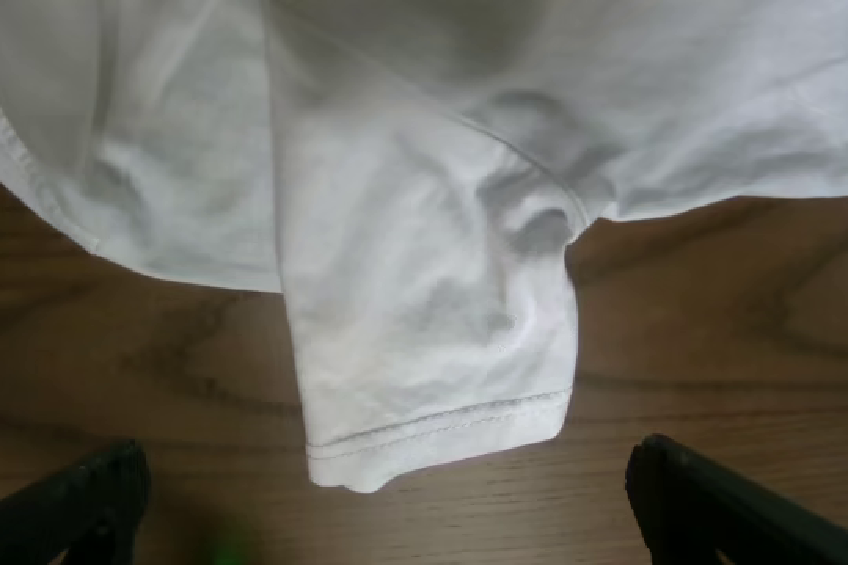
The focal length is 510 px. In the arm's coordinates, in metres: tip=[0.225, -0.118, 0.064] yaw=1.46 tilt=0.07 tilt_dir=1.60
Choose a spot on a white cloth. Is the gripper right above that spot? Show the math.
White cloth: pixel (486, 123)
Spot straight below the gripper: (372, 288)
Offset right in the image: about 0.033 m
Offset up in the image: about 0.050 m
Image right, in the arm's axes = (cos(yaw), sin(yaw)) = (cos(1.46), sin(1.46)) = (0.111, 0.994)
Image up, in the arm's axes = (-sin(yaw), cos(yaw)) = (-0.994, 0.111)
Move = offset right * image right + offset up * image up = 0.033 * (0.111, 0.994) + 0.050 * (-0.994, 0.111) = (-0.046, 0.038) m
Goal = tip + move = (0.225, -0.118) + (-0.046, 0.038) = (0.179, -0.080) m
Length of the move = sqrt((-0.046)^2 + 0.038^2) = 0.060 m
Lined up (within 0.02 m)? 0.060 >= 0.02, so no
